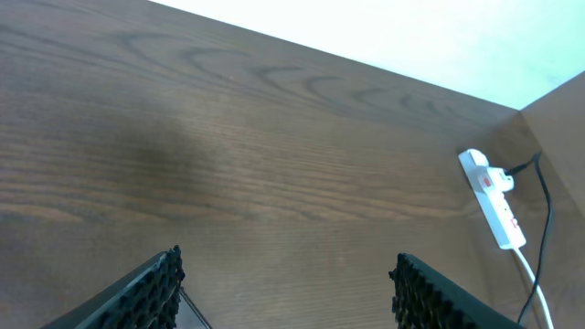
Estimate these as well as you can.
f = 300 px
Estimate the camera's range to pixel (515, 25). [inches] I'd say 24.6in.
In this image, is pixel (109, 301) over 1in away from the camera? Yes
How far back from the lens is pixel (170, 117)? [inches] Its depth is about 14.8in.
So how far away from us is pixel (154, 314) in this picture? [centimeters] That's 7.9cm.
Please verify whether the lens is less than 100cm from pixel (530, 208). Yes
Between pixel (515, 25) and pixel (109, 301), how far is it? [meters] My estimate is 0.825m.
